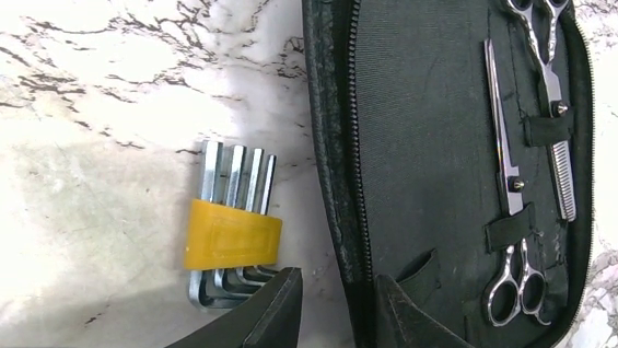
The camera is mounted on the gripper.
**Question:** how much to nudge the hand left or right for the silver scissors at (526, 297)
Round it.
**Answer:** From here, 11 cm right.

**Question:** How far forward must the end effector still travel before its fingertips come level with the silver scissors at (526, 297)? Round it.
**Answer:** 5 cm.

